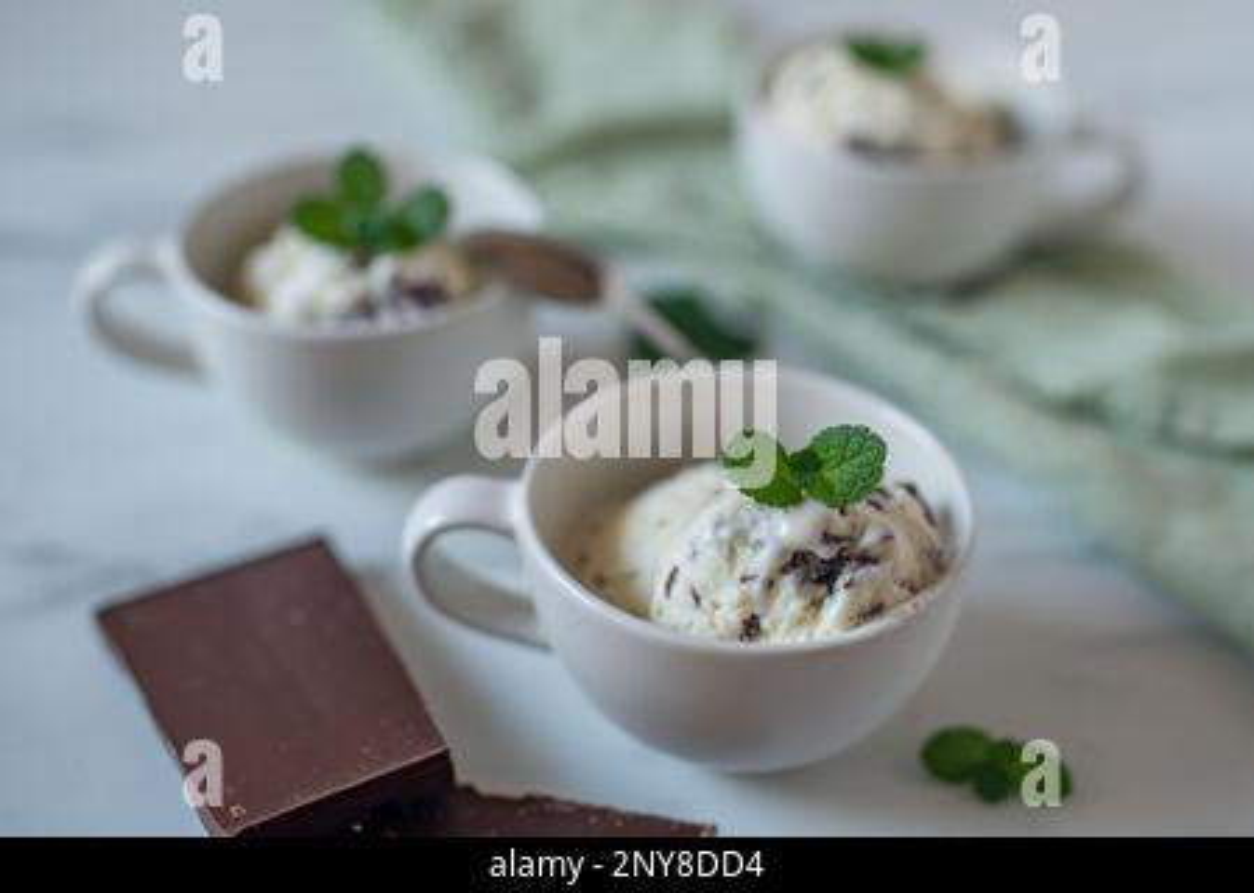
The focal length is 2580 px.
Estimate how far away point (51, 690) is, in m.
0.634
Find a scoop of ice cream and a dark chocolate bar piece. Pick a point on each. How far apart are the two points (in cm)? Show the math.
Scoop of ice cream: at (761, 559), depth ≈ 58.4 cm
Dark chocolate bar piece: at (518, 819), depth ≈ 59.0 cm
Offset across the image ≈ 8.1 cm
Depth offset = 59.0 − 58.4 = 0.6 cm
Distance = √(offset across the image² + depth offset²) = √(8.1² + 0.6²) = 8.1 cm
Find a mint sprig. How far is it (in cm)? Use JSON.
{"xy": [808, 467], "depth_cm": 59.2}
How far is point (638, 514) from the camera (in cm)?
62.4
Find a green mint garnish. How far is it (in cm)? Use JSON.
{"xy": [370, 210], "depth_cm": 70.6}
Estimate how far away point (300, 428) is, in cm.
68.5
